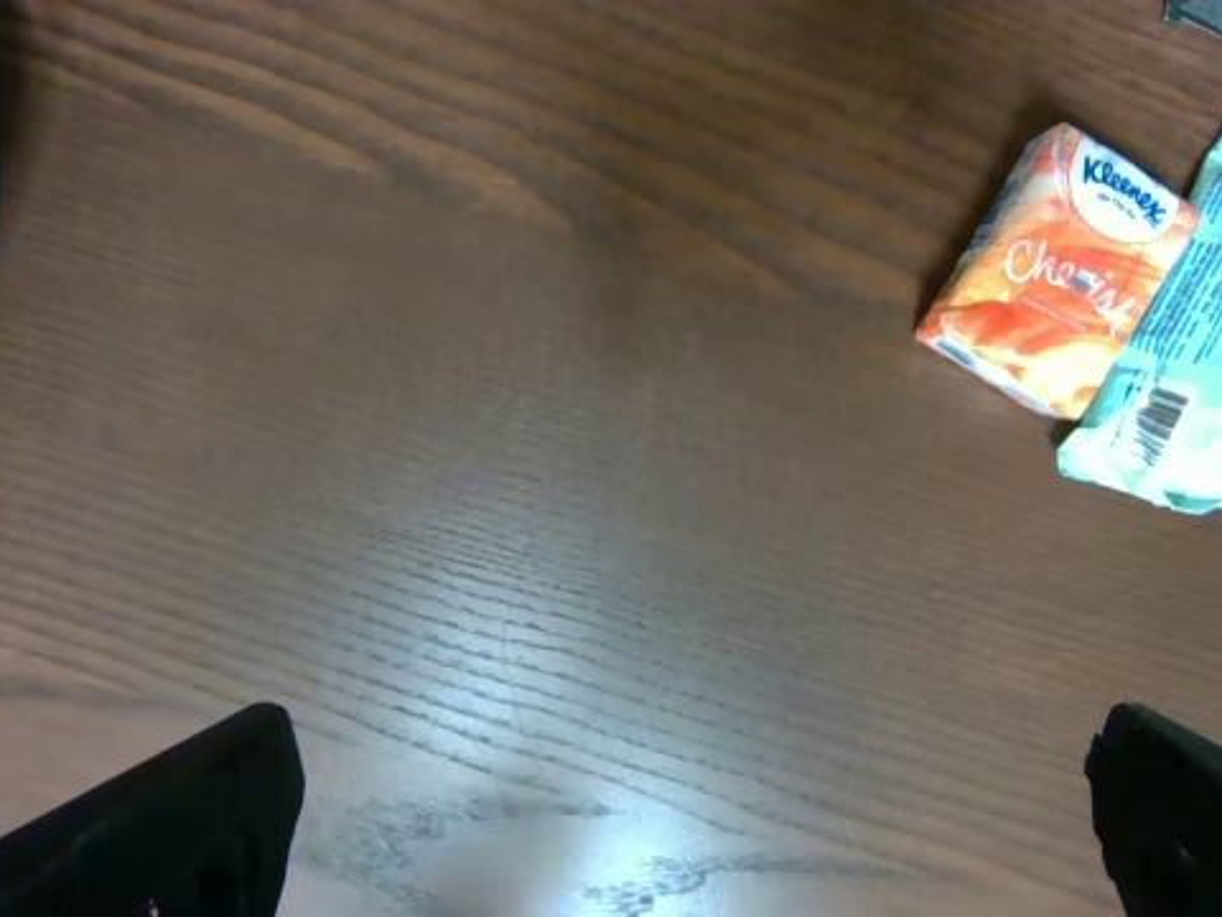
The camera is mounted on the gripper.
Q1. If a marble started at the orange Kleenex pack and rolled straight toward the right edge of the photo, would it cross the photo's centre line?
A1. no

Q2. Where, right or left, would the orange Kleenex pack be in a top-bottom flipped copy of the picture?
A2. right

